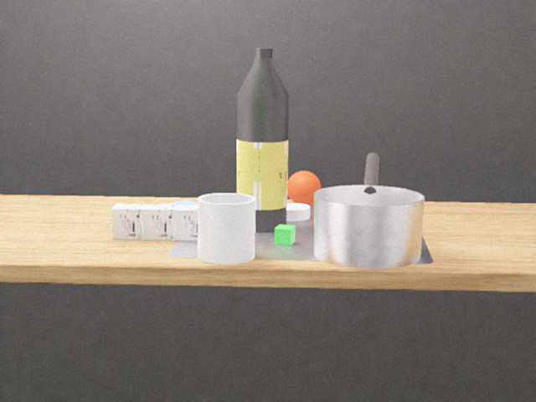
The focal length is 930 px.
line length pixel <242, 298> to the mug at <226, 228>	85 cm
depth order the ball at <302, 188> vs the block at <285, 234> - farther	The ball
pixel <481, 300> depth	219 cm
